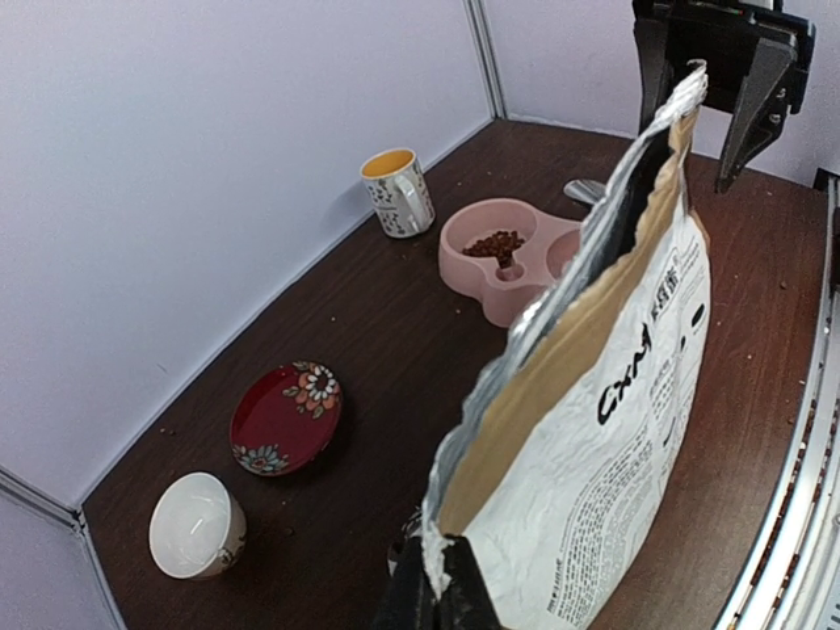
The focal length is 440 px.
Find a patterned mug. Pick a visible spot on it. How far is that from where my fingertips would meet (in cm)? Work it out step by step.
Where the fingertips would meet: pixel (436, 557), depth ≈ 9.3 cm
Patterned mug: pixel (391, 176), depth ≈ 59.3 cm
Forward = object depth − fingertip depth = 59.3 − 9.3 = 50.0 cm
Right of the fingertips ≈ -5.7 cm
Down from the fingertips ≈ -26.6 cm
Total distance = √(forward² + right² + down²) = √(50.0² + (-5.7)² + (-26.6)²) = 56.9 cm
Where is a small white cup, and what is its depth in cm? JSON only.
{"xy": [197, 528], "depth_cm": 40.7}
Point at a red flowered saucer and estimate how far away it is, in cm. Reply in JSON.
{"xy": [284, 420], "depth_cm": 50.3}
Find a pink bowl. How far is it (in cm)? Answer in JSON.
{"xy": [503, 292], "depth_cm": 48.9}
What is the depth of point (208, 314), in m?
0.630
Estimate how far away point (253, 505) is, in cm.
44.4
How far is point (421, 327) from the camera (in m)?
0.554
